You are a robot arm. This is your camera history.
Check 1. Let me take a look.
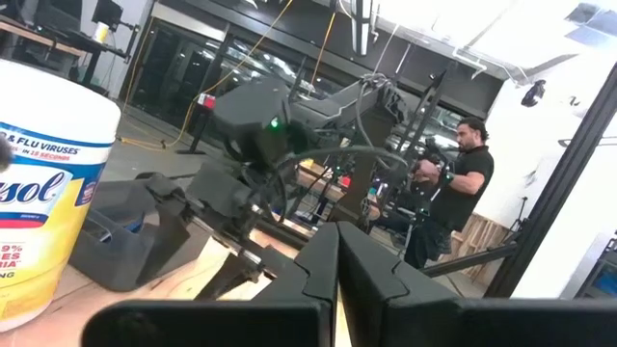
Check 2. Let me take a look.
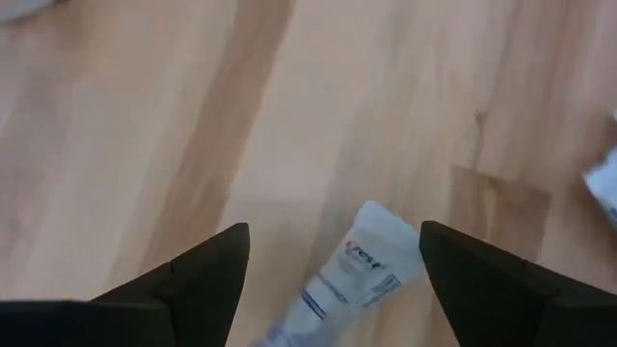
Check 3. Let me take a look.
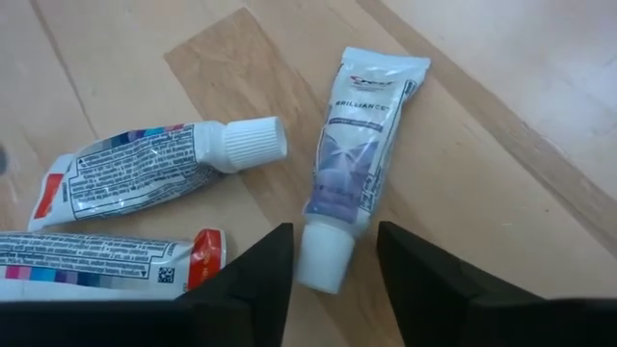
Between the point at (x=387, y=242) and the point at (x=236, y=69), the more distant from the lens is the point at (x=236, y=69).
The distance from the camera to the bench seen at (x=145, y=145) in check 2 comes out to 6 inches.
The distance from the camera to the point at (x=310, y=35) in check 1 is 165 inches.
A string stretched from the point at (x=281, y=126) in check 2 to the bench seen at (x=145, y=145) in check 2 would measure 3 inches.
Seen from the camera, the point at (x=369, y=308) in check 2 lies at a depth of 5 inches.
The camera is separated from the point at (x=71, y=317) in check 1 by 12 inches.
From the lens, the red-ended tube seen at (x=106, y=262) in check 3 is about 4 inches away.
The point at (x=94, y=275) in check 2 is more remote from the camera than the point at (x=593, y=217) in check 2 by 1 inch.
